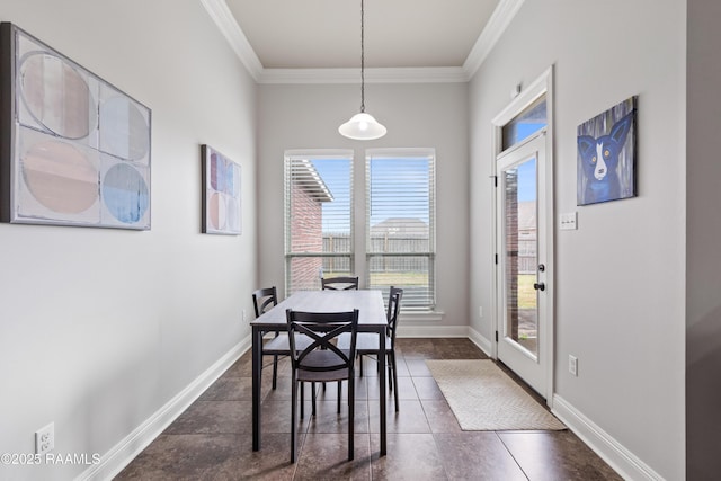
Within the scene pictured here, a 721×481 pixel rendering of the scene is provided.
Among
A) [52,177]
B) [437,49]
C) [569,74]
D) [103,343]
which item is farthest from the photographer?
[437,49]

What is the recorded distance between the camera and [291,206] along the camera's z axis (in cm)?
453

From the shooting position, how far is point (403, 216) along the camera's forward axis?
453cm

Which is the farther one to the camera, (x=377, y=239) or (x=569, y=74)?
(x=377, y=239)

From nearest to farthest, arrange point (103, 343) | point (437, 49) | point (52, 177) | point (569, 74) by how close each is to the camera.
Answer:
point (52, 177) → point (103, 343) → point (569, 74) → point (437, 49)

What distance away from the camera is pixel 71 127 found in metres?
1.58

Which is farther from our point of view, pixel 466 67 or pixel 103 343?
pixel 466 67

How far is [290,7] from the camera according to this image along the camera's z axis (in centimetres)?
322

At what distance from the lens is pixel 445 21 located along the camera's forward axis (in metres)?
3.46

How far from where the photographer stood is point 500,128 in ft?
11.9

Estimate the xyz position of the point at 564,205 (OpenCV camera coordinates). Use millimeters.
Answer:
(1406, -240, 2422)

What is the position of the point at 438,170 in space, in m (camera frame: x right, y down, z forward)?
(1.00, -0.89, 4.48)

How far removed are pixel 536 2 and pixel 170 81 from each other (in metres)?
2.84

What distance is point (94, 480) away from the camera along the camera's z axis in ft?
5.75

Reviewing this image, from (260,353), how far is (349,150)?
9.86ft

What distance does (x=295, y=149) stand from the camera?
447cm

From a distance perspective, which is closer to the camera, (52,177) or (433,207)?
(52,177)

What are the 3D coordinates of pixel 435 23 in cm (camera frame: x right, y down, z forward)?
(74, -214, 347)

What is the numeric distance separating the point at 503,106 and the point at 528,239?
136 cm

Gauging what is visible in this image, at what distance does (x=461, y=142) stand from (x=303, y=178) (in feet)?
6.77

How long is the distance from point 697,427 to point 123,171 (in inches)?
118

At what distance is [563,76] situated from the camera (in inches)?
95.3

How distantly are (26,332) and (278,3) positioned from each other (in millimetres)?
3124
